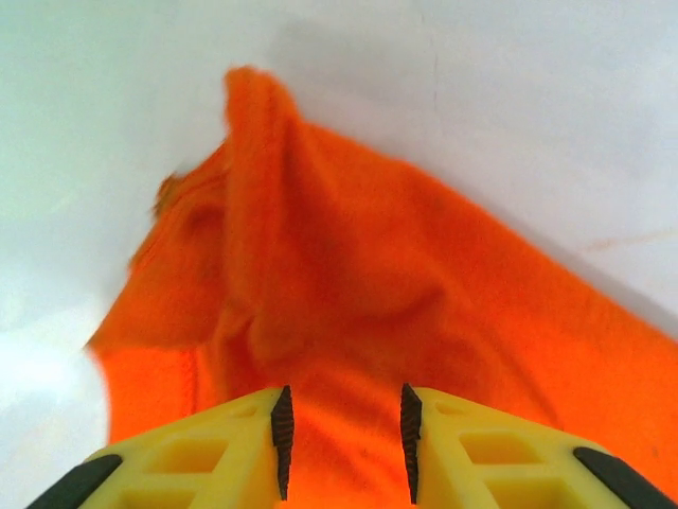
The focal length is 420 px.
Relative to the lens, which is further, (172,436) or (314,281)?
(314,281)

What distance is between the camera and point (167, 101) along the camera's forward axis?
0.102m

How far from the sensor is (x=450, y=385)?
0.315 feet

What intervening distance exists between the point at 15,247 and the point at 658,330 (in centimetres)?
17.0

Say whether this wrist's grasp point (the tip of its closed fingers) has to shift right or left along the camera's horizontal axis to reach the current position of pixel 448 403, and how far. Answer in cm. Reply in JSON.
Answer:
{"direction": "right", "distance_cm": 1.9}

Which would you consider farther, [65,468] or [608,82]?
[65,468]

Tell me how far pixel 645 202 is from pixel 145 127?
0.127 m

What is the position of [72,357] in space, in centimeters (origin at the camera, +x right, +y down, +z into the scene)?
(-7.4, 2.9, 11.4)

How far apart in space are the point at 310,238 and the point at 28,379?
0.307 ft

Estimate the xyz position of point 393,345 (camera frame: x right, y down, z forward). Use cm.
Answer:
(1.2, 2.1, 9.4)

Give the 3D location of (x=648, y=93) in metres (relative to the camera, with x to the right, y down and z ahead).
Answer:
(0.075, -0.039, 0.100)

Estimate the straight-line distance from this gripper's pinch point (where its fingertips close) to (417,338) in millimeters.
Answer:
23

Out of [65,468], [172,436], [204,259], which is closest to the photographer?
[172,436]

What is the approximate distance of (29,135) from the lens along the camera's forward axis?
4.09 inches

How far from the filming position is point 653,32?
9.7 cm

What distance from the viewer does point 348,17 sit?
0.098m

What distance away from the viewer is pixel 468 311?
9.5 centimetres

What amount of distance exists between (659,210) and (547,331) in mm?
43

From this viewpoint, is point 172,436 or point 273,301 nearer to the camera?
point 172,436

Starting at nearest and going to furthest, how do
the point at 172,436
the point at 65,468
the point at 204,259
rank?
the point at 172,436 → the point at 204,259 → the point at 65,468

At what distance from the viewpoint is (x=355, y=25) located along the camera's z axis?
9.8cm

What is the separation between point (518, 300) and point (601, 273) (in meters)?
0.027

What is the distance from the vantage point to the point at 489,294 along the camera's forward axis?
9.8 centimetres

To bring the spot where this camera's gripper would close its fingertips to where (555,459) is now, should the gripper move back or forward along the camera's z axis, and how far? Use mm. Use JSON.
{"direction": "back", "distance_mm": 33}

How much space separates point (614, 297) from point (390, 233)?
0.217 ft

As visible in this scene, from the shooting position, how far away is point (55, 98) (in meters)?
0.102

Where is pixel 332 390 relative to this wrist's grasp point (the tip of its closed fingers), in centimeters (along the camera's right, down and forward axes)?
(-0.3, -0.4, 0.2)
